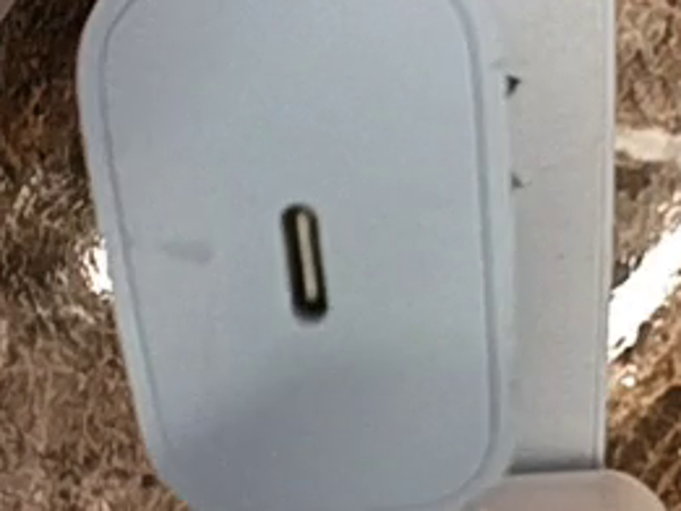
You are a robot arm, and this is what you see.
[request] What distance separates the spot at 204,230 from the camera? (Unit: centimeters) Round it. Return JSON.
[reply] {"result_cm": 8}
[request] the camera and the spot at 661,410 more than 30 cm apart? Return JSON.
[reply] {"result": false}
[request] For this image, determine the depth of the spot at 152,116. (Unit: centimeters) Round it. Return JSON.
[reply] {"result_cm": 7}
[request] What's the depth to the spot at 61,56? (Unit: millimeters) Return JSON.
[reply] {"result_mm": 127}
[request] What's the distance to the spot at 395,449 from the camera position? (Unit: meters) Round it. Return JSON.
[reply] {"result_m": 0.09}
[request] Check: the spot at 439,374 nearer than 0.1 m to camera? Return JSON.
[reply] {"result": true}
